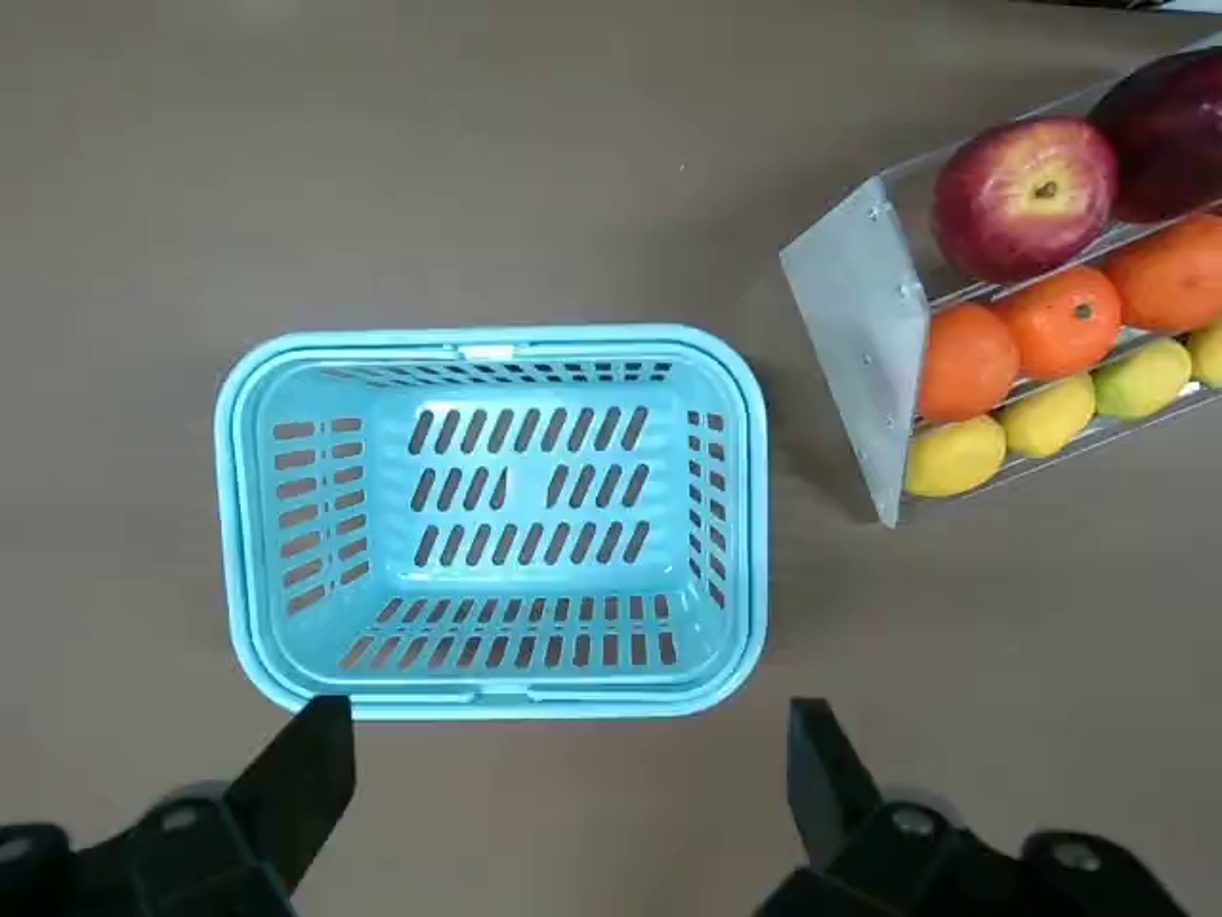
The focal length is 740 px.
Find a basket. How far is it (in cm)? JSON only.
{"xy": [485, 524], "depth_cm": 61.4}
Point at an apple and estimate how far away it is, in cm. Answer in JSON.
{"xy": [1024, 191], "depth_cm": 34.1}
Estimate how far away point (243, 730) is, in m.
0.637
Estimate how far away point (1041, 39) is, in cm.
57.3
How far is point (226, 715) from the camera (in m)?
0.635
